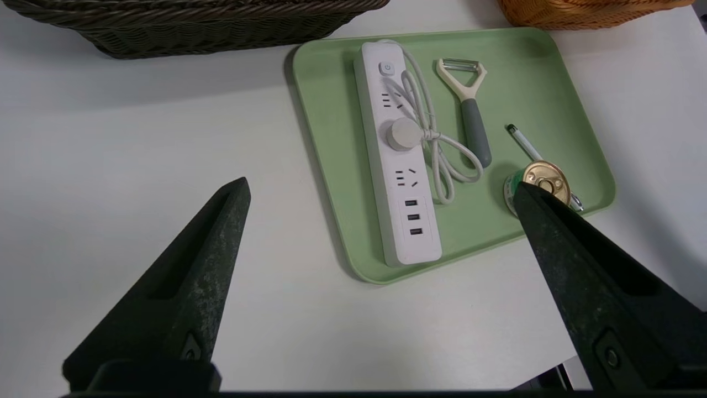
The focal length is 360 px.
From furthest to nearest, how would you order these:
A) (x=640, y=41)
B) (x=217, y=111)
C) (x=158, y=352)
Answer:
(x=640, y=41), (x=217, y=111), (x=158, y=352)

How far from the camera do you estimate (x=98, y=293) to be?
279 millimetres

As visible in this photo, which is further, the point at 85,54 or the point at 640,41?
the point at 640,41

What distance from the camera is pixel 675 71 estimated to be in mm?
589

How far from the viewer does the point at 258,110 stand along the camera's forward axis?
35.8 cm

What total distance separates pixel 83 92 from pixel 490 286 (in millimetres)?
438

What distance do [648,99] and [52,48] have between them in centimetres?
76.6

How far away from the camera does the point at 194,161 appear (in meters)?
0.327

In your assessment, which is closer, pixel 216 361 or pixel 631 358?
pixel 631 358

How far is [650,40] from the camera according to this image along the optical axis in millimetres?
593

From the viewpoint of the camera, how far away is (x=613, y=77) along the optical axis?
1.769 ft

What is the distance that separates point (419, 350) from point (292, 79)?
304 millimetres

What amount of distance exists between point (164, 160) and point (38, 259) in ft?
0.392

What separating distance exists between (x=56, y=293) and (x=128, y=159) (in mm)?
119

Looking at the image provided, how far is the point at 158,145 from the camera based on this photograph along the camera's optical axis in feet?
1.053

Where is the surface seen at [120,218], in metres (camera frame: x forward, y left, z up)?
(0.297, 0.195, -0.014)

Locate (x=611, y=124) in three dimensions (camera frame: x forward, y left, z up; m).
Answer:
(0.510, -0.374, 0.112)

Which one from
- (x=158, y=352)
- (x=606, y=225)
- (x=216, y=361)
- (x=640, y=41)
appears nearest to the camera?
(x=158, y=352)

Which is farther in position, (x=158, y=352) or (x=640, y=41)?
(x=640, y=41)

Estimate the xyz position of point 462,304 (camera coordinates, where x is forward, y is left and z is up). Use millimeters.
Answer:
(369, -113, -107)

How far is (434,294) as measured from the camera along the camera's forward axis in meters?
0.363

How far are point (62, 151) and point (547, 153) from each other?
520mm

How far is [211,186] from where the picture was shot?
325 millimetres
